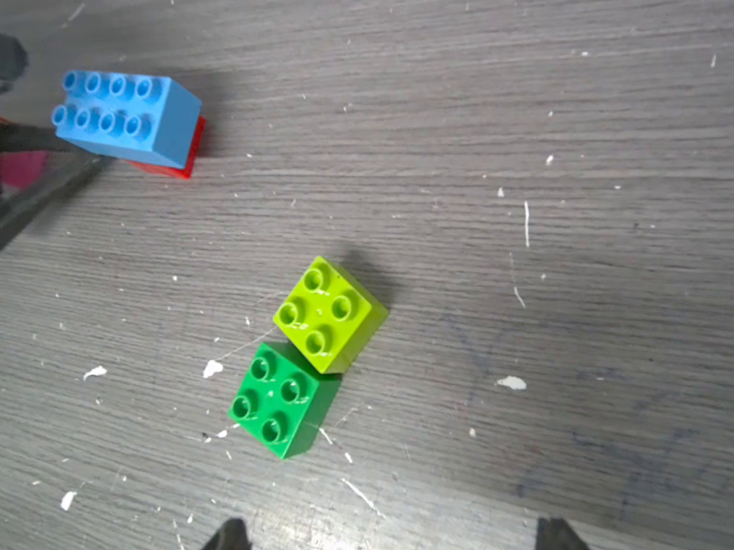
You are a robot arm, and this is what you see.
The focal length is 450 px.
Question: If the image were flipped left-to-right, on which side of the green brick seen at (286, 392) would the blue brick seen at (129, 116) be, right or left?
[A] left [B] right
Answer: B

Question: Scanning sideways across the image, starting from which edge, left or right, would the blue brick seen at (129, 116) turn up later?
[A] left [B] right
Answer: B

